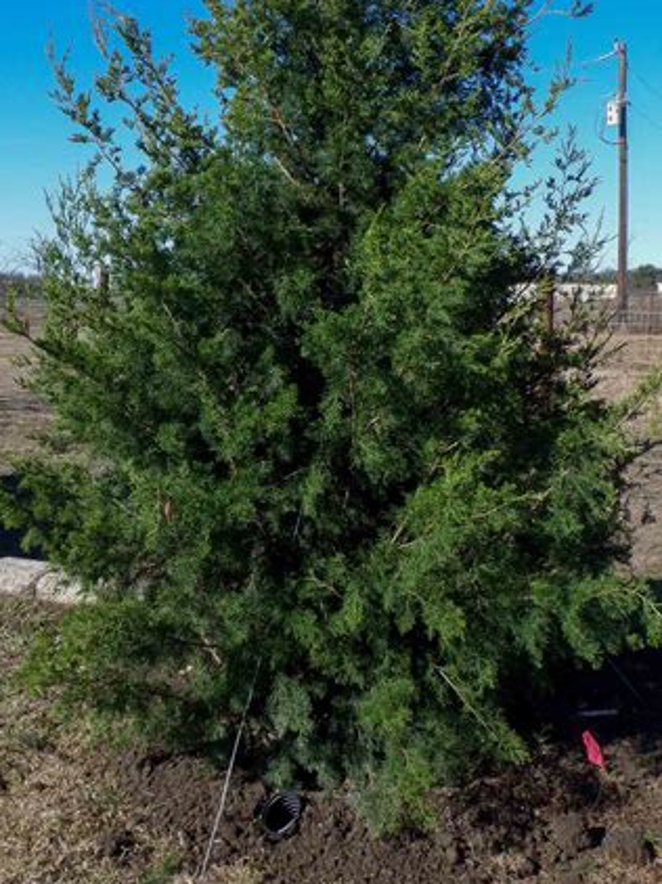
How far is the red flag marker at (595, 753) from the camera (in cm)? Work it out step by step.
Edges: (587, 729), (599, 771)
Real span across the view ≈ 13.8 cm
Span in pixels = √((599 - 587)² + (771 - 729)²) = 44 px
Focal length ≈ 1170 px
Distance = focal length × real span / span in pixels = 1170 × 13.8 / 44 = 367.0 cm
